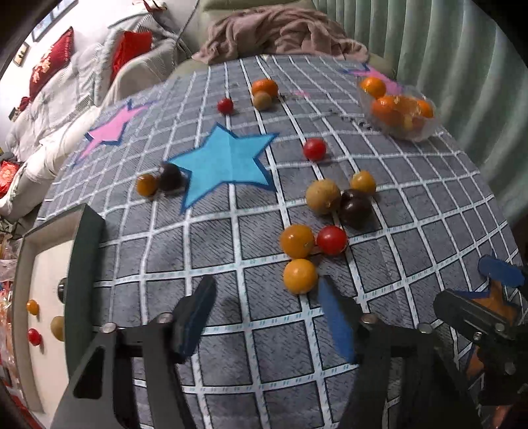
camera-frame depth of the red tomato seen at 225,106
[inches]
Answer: 9.2 inches
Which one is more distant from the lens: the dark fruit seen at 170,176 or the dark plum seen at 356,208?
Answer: the dark fruit
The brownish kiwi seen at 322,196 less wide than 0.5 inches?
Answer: nope
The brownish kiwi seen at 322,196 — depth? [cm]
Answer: 14.1 centimetres
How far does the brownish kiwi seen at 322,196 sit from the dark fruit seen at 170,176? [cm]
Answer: 13.7 centimetres
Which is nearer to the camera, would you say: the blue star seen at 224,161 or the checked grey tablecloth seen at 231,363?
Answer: the checked grey tablecloth
